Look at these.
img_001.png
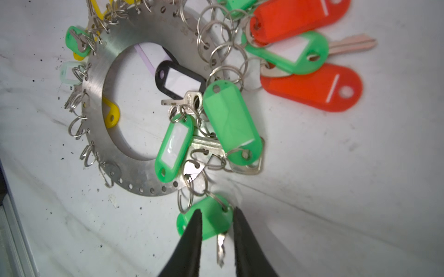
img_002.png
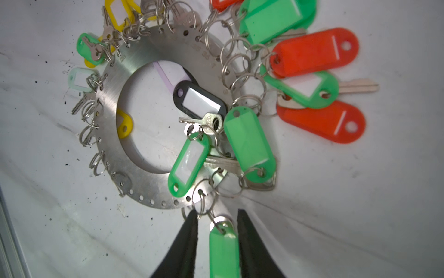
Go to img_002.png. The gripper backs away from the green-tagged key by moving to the left.
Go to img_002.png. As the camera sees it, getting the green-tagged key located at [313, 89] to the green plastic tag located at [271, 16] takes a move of 22 mm to the left, 46 mm up and 7 mm forward.
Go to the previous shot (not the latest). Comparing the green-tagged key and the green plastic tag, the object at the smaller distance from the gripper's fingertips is the green plastic tag.
